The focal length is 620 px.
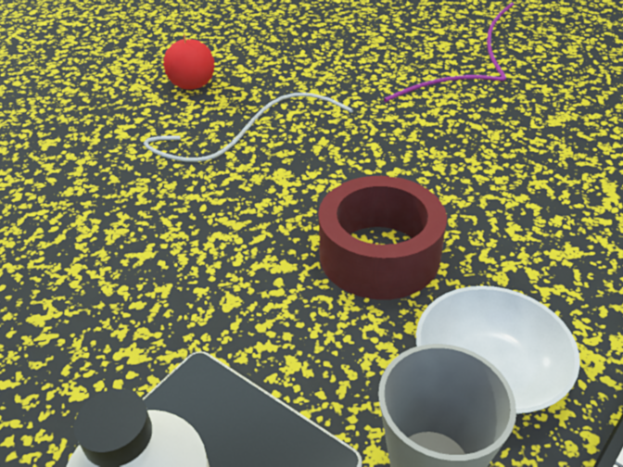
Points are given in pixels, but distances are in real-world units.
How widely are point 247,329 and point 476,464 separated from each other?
217 millimetres

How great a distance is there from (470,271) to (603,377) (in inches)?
5.21

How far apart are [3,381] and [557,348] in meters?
0.407

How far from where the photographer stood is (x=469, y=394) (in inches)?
15.09

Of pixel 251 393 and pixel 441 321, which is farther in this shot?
pixel 441 321

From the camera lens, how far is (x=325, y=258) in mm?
520

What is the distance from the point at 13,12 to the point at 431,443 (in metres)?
0.943

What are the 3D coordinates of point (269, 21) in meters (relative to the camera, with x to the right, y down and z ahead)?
(-0.064, -0.320, 0.935)

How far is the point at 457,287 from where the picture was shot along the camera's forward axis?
518mm

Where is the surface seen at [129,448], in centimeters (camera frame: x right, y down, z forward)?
(-7.5, 8.8, 25.4)

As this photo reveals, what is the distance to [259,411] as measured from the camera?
1.396 feet

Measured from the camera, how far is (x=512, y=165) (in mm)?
645

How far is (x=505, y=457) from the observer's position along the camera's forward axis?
1.329 ft

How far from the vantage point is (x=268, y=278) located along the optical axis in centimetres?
53.2

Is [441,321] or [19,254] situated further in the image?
[19,254]

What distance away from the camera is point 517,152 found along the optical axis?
26.08 inches

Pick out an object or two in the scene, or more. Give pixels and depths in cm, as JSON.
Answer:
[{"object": "cup", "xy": [444, 408], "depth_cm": 40.1}, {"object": "bowl", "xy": [507, 340], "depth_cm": 47.1}]

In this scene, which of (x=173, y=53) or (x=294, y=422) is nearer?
(x=294, y=422)
